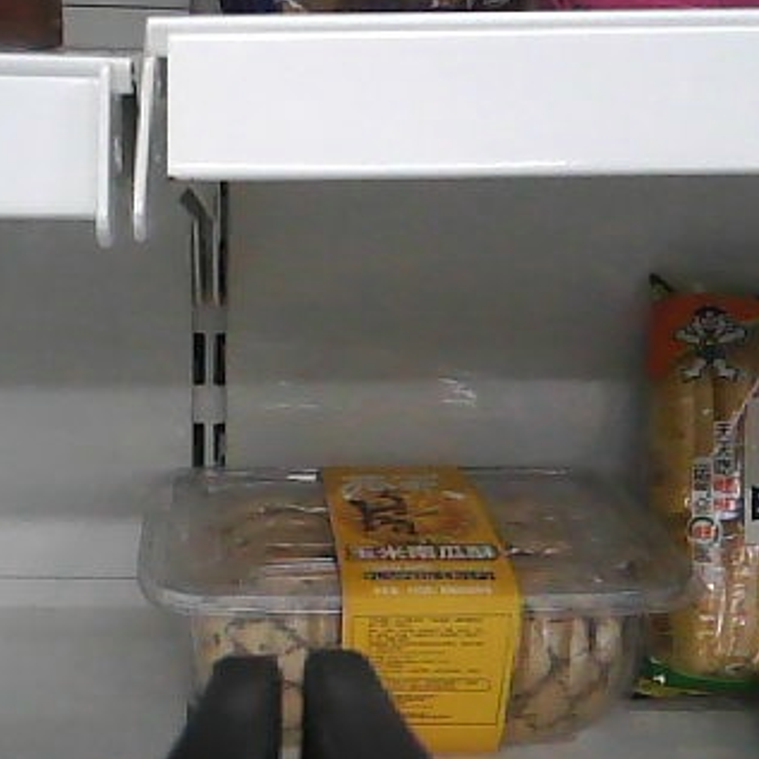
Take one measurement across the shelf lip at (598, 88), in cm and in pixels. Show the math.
True span: about 3.0 cm
Endpoints: (598, 12), (600, 172)
Apparent span = sqrt((600 - 598)^2 + (172 - 12)^2) = 160 px
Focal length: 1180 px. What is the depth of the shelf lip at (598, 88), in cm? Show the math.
Depth = focal length * true span / apparent span = 1180 * 3.0 / 160 = 22.1 cm
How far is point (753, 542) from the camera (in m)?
0.567
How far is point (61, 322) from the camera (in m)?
0.608
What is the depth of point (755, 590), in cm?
56.7
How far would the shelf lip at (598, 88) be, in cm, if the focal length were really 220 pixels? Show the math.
Depth = focal length * true span / apparent span = 220 * 3.0 / 160 = 4.1 cm
